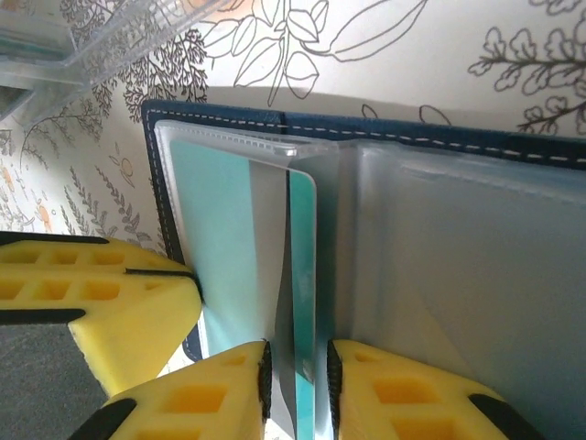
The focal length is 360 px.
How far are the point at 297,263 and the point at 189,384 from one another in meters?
0.032

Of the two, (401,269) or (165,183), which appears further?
(165,183)

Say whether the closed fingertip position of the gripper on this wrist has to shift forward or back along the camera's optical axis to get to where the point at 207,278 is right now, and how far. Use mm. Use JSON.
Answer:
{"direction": "forward", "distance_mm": 20}

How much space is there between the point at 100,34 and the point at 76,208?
99 millimetres

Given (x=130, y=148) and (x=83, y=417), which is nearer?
(x=83, y=417)

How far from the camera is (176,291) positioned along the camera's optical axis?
0.111 metres

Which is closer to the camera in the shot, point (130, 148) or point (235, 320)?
point (235, 320)

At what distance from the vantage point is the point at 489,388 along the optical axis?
66 mm

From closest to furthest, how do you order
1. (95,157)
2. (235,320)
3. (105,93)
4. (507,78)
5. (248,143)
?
(507,78) → (248,143) → (235,320) → (105,93) → (95,157)

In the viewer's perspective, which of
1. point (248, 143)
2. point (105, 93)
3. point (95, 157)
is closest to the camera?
point (248, 143)

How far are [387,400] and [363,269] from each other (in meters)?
0.026

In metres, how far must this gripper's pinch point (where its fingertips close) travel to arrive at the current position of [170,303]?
0.044

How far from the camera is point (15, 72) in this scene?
0.122 meters

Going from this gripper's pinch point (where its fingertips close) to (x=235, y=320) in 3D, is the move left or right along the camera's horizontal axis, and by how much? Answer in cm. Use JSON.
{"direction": "left", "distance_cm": 1.9}

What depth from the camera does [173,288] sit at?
0.363 feet

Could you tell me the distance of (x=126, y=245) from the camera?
0.130 meters

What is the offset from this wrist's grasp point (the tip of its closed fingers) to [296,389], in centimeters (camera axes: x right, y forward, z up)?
(-0.1, 0.4, -1.0)

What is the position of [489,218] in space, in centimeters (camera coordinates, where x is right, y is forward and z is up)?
(3.1, 5.7, 0.0)

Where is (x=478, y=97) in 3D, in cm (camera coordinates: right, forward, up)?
(3.1, 6.0, 2.1)

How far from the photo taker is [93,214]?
17.5cm

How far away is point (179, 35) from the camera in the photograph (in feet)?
0.330

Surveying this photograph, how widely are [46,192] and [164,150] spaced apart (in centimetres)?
15.3

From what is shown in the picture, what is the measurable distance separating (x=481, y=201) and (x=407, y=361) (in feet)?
0.126

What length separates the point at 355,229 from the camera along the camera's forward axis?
0.074 meters

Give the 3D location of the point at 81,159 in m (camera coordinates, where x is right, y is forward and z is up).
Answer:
(-0.100, 0.165, 0.028)

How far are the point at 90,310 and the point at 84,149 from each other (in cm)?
9.6

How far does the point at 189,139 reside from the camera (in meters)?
0.094
